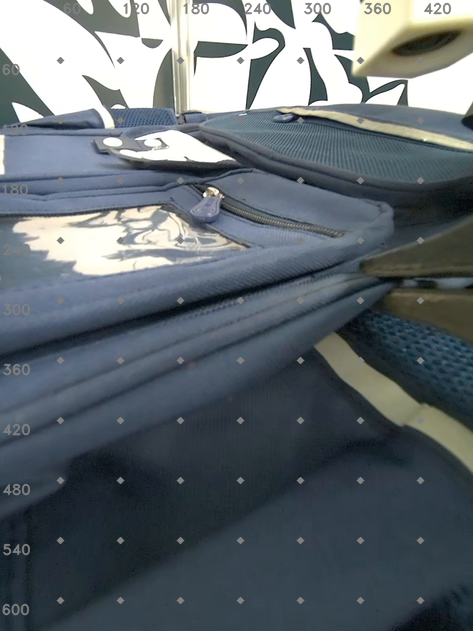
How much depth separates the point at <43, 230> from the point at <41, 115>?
18.3 centimeters
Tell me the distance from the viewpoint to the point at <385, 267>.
7.9 centimeters
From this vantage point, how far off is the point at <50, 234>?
10.8 centimeters
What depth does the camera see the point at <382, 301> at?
8.3 centimeters
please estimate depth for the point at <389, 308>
8.0 centimeters
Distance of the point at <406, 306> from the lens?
7.3 centimeters
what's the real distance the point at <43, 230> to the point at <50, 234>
0.6 centimeters
